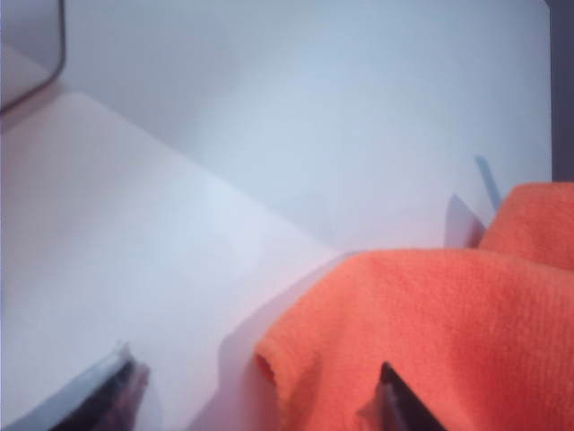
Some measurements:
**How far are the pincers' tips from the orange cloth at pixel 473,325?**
10.1 cm in a straight line.

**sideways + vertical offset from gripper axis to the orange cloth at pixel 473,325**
Move 7.8 cm right and 3.4 cm down.

